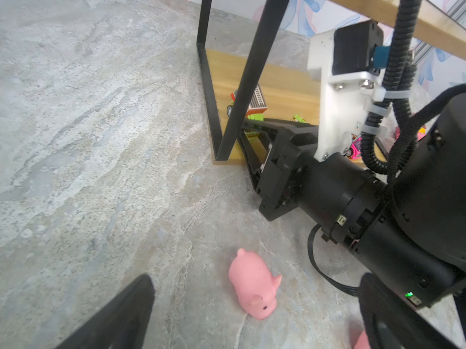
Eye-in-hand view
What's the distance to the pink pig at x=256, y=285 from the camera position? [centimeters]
16.2
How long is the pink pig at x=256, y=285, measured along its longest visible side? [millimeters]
44
